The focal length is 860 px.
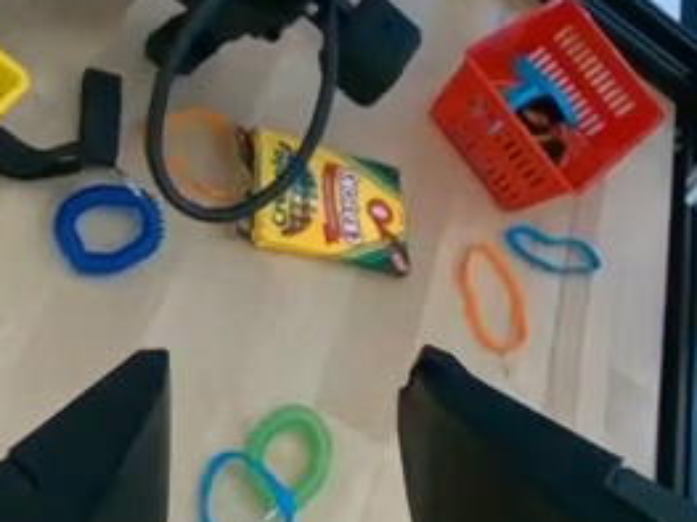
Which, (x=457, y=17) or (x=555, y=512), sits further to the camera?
(x=457, y=17)

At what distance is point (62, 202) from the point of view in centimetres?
39.0

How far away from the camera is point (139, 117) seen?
1.438ft

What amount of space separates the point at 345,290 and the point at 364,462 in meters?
0.09

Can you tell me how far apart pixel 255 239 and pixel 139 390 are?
0.36 meters

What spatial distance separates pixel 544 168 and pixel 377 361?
0.540 ft

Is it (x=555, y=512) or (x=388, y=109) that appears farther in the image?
(x=388, y=109)

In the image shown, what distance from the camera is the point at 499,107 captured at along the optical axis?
533 mm

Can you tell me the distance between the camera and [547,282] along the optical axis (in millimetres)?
568

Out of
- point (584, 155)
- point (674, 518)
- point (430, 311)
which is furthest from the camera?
point (584, 155)

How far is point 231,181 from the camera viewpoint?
0.46 metres

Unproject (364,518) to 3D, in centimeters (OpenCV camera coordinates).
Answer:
(0.6, 12.3, 42.0)

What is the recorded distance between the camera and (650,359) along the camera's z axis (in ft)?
1.95

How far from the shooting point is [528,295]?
0.55 m

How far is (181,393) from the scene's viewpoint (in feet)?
1.28

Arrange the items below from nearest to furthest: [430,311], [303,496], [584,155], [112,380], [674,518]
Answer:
[674,518], [112,380], [303,496], [430,311], [584,155]

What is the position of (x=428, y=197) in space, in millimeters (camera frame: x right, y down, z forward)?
(46, -39, 538)

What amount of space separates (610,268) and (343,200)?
219 millimetres

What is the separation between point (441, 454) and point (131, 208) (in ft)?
1.13

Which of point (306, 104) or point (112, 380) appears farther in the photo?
point (306, 104)

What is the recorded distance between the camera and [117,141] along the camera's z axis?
41.5cm

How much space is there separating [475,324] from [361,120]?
14.0 cm

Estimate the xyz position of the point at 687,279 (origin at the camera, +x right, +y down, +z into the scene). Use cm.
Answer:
(23.5, 1.3, 65.6)
